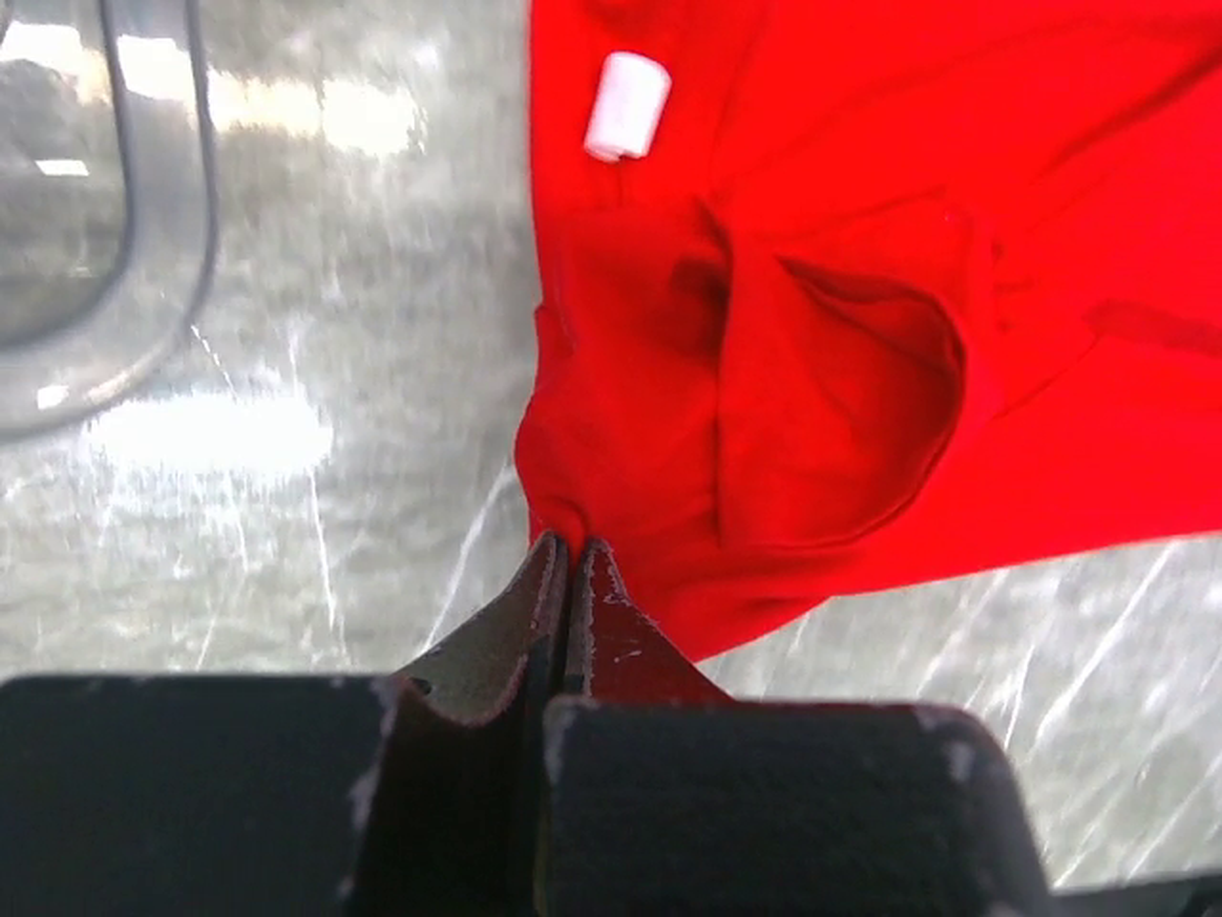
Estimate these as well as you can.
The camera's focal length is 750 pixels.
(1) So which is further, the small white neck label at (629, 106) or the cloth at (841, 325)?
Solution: The cloth is more distant.
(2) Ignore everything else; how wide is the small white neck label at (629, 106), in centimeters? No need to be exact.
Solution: Around 2 centimeters across.
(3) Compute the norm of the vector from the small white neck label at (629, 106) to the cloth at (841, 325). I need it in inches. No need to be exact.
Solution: 4 inches
